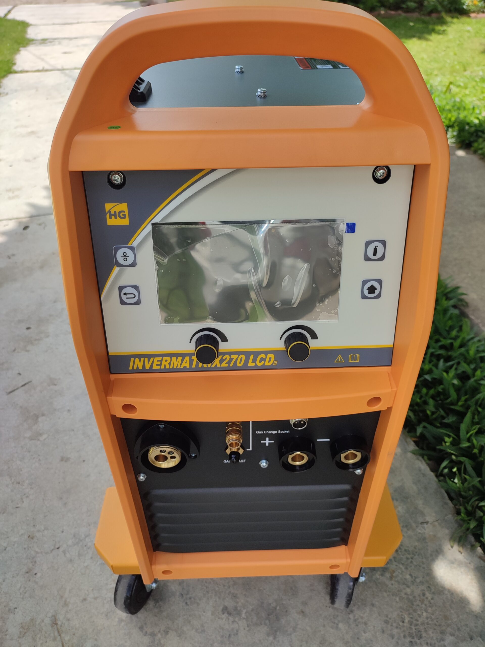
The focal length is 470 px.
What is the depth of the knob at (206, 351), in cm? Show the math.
Opposite edges: (207, 333), (207, 364)
Real span ≈ 2.9 cm
Apparent span = 364 − 333 = 31 px
Depth = focal length × real span / apparent span = 470 × 2.9 / 31 = 44.0 cm
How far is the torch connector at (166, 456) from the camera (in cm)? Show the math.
Opposite edges: (147, 456), (181, 456)
Real span ≈ 3.7 cm
Apparent span = 181 − 147 = 34 px
Depth = focal length × real span / apparent span = 470 × 3.7 / 34 = 51.1 cm
